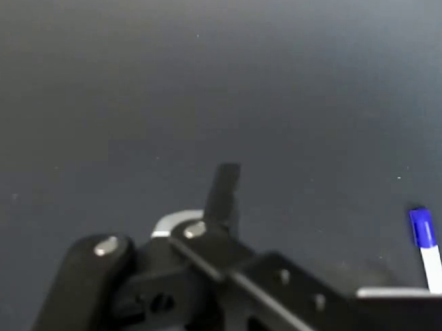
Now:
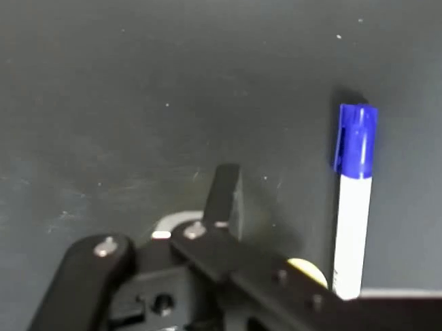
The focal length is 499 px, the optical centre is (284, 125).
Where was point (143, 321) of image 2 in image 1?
on the gripper
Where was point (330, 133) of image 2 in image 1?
[409, 226]
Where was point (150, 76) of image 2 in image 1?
[309, 219]
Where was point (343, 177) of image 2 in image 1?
[423, 253]
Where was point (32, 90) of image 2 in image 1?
[252, 240]
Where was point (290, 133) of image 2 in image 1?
[388, 231]
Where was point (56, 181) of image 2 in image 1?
hidden
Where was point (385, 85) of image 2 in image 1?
[431, 195]
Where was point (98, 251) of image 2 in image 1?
on the gripper
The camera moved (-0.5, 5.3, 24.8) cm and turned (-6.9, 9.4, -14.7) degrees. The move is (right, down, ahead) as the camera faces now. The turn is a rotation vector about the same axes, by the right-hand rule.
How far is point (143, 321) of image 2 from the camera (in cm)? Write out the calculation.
In image 1: it moves with the camera, so can't triangulate
Depth by eye ≈ 11.4 cm
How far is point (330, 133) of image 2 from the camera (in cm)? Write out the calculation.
In image 1: (409, 226)
Lens distortion: small
With the camera's turn undone = (409, 226) rotated by (6.9, -9.4, 14.7) degrees = (303, 180)
Parallax in y = 180 - 133 = 47 px
Pixels from centre = 180 - 125 = 55 px
Depth = (focal length · move down - pixels from centre · move ahead) / parallax = (499 · 5.3 - 55 · 24.8) / 47 = (2644.7 - 1364) / 47 = 1280.7 / 47 = 27.2 cm
